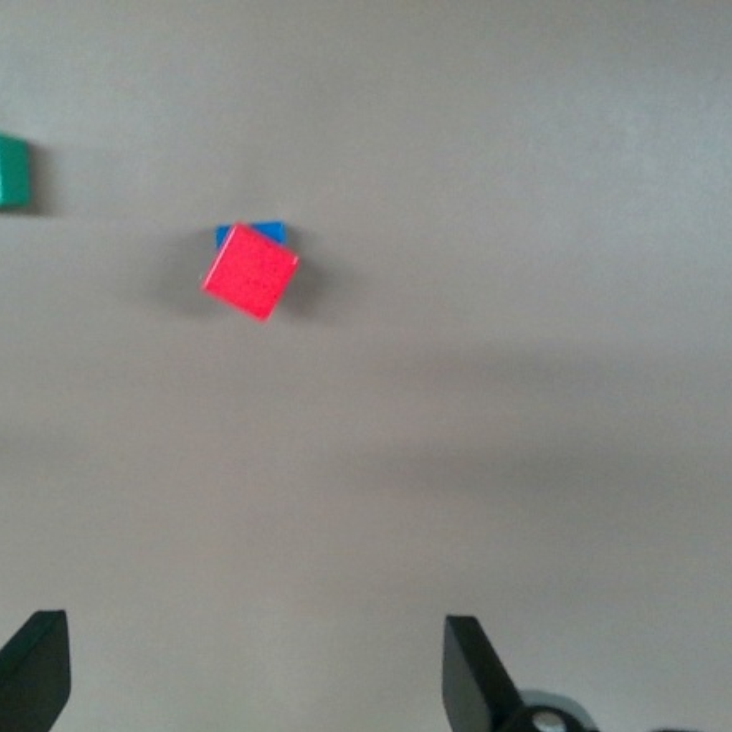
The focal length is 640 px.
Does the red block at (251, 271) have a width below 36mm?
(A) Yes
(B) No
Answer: (B) No
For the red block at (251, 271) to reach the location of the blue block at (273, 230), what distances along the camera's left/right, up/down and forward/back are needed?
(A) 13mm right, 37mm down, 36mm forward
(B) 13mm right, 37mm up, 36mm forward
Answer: (B) 13mm right, 37mm up, 36mm forward
